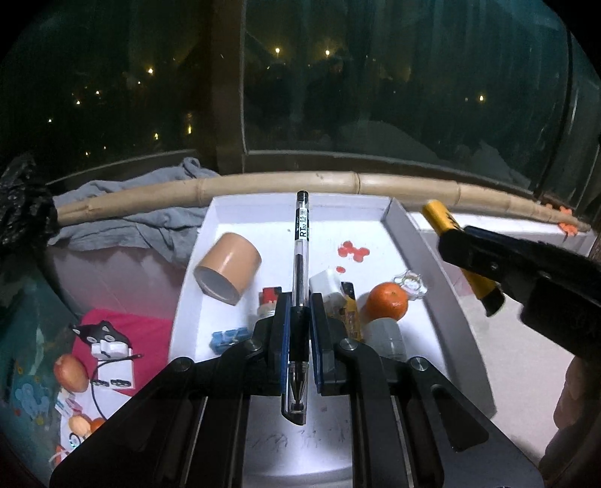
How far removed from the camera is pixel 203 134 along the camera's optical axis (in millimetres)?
342

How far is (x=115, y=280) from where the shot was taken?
343mm

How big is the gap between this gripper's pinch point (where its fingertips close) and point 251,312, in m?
0.10

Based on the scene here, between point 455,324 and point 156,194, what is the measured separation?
40.2cm

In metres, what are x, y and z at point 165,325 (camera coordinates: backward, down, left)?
(-0.426, 0.172, 0.290)

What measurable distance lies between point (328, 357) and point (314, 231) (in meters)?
0.24

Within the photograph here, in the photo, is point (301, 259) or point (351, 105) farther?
point (351, 105)

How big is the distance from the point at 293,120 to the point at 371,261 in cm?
23.9

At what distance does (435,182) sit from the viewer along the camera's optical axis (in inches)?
13.21

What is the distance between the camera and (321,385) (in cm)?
6.7

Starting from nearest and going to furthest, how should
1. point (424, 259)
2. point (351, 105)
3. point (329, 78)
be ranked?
point (424, 259)
point (329, 78)
point (351, 105)

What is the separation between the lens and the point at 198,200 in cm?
28.9

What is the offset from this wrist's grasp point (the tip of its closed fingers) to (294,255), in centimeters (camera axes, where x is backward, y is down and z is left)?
(-0.9, -2.9, 0.2)

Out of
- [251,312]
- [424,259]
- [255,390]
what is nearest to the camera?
[255,390]

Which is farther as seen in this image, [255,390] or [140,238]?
[140,238]

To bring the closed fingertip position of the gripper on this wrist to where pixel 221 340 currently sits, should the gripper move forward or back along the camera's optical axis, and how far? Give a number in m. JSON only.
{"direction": "forward", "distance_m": 0.049}

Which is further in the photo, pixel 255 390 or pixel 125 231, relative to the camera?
pixel 125 231

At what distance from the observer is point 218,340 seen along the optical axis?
17.9 centimetres

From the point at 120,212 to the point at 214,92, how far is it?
9.01 inches

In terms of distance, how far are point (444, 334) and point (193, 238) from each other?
12.77 inches

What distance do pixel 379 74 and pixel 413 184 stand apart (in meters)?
0.19

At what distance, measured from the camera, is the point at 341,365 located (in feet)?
0.24

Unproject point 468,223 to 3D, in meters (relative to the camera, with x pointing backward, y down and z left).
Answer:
(-0.362, -0.045, -0.333)

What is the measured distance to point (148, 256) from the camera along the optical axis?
0.31m

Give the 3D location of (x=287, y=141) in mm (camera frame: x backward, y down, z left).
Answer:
(-343, -167, 17)

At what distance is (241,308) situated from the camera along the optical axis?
217 mm

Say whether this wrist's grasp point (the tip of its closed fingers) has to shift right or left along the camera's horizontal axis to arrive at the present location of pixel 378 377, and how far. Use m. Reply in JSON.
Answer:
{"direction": "right", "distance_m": 0.025}
